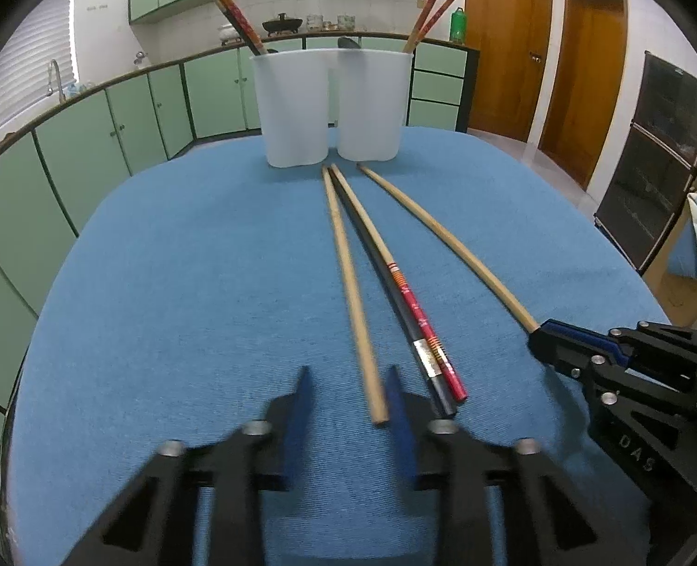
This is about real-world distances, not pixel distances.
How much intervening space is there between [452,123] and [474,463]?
2.261 metres

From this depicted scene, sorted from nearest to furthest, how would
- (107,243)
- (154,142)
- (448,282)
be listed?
(448,282), (107,243), (154,142)

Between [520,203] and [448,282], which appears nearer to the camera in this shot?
[448,282]

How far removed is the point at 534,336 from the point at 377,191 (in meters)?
0.169

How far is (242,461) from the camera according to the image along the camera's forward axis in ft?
0.198

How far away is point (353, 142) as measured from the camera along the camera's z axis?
26.5cm

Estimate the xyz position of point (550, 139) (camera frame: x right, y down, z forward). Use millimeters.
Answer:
(1995, -1473, 2039)

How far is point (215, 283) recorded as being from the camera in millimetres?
162

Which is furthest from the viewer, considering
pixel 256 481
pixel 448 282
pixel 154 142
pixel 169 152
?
pixel 169 152

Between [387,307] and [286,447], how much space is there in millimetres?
95

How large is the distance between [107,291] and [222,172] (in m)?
0.177

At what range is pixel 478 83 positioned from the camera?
1916 mm

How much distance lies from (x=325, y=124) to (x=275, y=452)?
0.900ft

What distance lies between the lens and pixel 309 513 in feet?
0.269

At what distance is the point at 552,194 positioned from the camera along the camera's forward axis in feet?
0.905

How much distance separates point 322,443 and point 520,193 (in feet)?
1.003

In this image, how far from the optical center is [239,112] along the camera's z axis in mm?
1750

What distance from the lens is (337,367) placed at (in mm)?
128

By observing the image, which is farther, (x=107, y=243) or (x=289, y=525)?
(x=107, y=243)

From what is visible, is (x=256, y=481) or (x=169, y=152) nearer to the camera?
(x=256, y=481)

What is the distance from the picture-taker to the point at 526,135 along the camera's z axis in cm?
222.2

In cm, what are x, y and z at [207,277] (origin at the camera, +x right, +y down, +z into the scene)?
(-8.9, -0.5, 16.5)

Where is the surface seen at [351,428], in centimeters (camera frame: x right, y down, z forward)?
(0.1, 6.0, 10.8)
